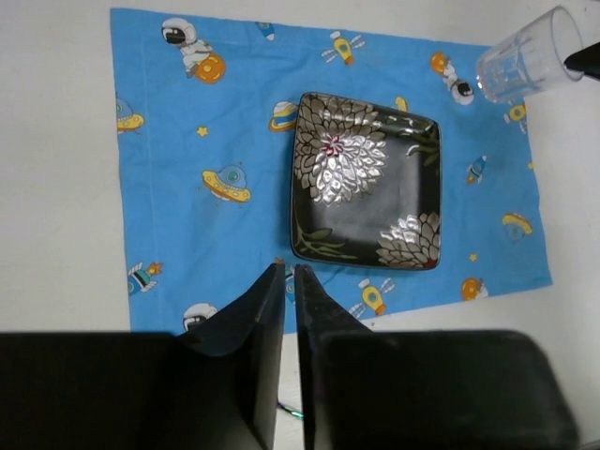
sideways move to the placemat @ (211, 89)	9.3cm to the left
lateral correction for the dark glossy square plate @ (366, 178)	right
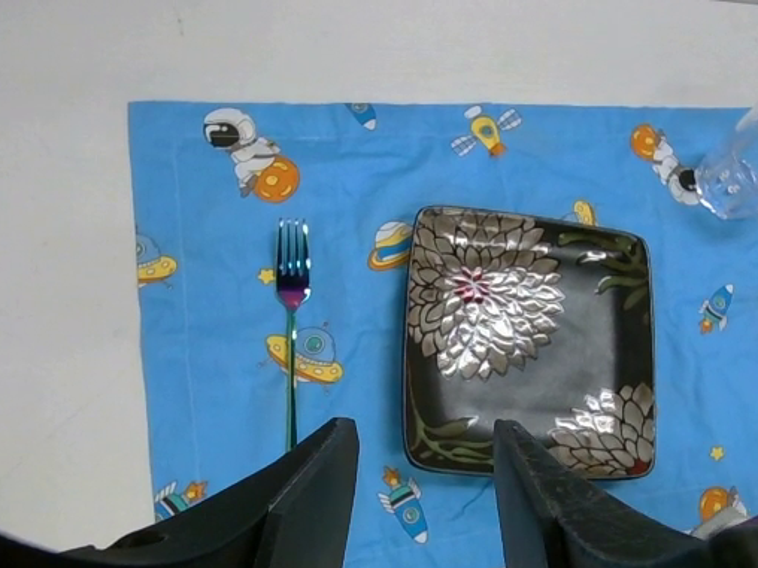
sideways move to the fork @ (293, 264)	10.0cm to the left
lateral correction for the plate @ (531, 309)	right
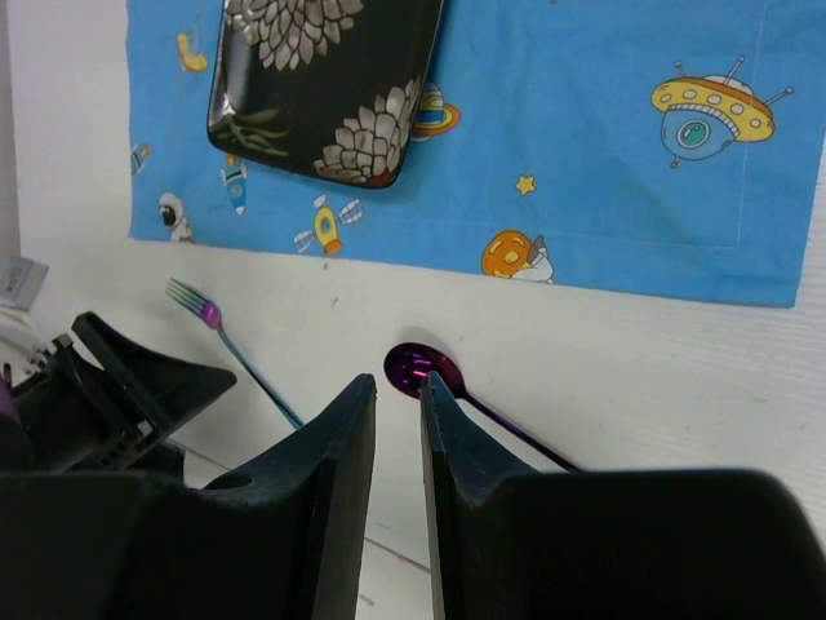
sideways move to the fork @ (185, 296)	21.5cm to the left
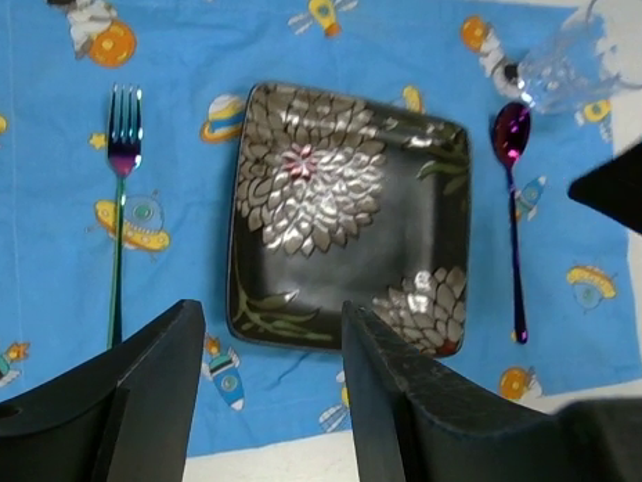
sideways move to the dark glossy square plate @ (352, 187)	5.6cm to the right
